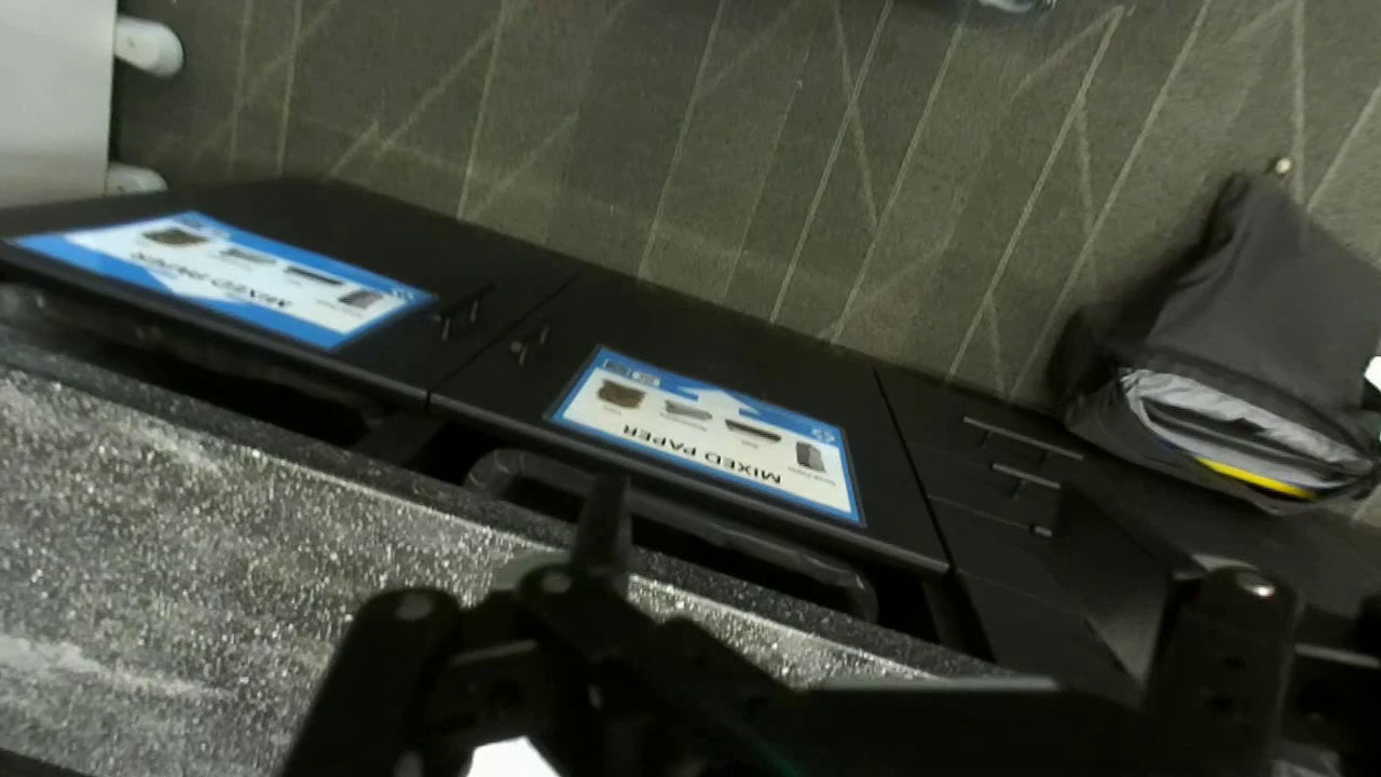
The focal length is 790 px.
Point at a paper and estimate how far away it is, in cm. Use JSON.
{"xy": [702, 427], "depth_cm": 75.9}
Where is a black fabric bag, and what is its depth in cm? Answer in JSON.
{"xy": [1205, 376], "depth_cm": 105.6}
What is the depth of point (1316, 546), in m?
1.014
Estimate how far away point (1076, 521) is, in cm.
15.1
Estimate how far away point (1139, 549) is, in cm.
12.9
